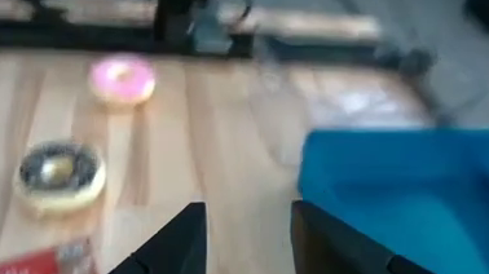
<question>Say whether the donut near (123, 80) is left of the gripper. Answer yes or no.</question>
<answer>yes</answer>
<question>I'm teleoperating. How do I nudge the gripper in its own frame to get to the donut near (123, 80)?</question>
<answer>129 millimeters to the left, 43 millimeters down and 425 millimeters forward</answer>
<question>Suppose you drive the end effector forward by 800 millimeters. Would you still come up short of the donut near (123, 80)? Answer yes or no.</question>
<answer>no</answer>
